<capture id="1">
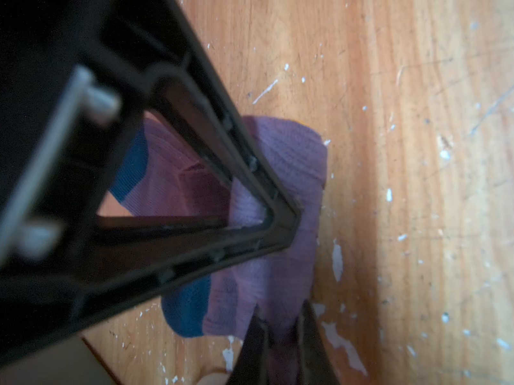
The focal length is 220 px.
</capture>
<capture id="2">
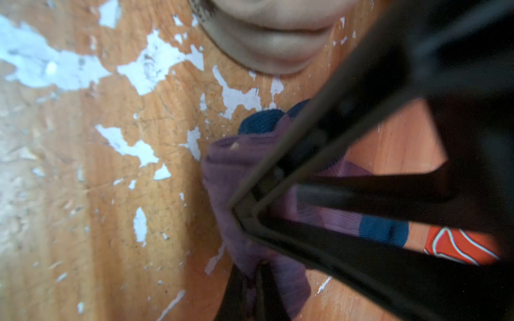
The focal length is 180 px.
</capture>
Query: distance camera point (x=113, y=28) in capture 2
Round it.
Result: 6 centimeters
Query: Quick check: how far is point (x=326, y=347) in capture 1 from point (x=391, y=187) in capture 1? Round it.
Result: 7 centimeters
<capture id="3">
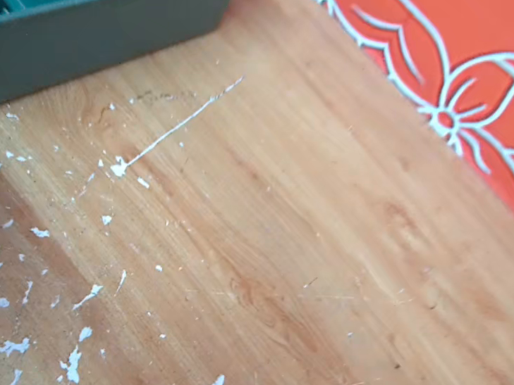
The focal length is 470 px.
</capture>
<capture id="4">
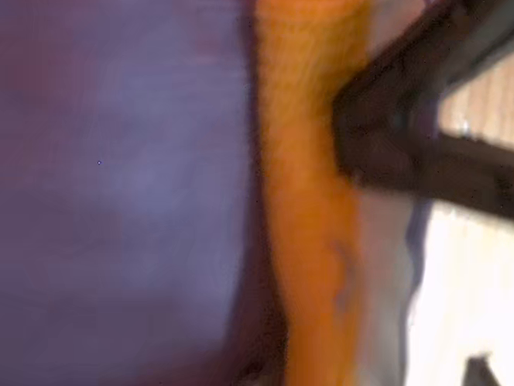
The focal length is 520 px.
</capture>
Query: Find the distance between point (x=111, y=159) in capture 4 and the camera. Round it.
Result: 10 centimeters
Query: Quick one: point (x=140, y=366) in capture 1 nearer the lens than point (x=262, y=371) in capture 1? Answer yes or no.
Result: no
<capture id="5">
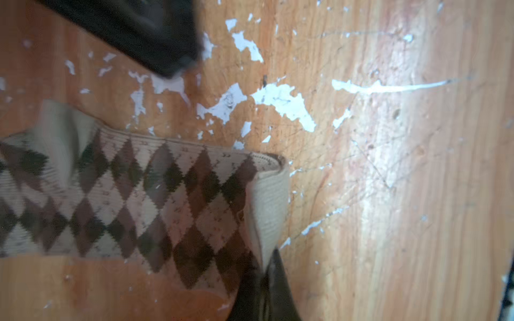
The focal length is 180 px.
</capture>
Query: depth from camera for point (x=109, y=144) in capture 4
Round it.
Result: 10 centimeters
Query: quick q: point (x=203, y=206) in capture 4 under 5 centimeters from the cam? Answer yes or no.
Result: no
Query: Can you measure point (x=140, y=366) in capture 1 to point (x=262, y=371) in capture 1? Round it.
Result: 22 centimeters
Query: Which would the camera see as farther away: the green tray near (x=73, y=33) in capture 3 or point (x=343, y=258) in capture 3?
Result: point (x=343, y=258) in capture 3
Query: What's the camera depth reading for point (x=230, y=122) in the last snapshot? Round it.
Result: 11 centimeters
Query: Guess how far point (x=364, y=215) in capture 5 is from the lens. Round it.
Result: 10 centimeters
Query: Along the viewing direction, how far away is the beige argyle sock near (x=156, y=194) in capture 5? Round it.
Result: 11 centimeters
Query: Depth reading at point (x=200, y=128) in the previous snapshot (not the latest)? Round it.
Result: 10 centimeters
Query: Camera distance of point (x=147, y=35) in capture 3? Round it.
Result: 42 centimeters
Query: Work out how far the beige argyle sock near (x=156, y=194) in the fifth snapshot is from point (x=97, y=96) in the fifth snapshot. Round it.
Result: 8 centimeters
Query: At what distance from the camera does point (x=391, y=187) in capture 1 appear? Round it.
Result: 8 centimeters
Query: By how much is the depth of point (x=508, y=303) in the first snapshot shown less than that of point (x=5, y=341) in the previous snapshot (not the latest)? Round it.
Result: 4 centimeters
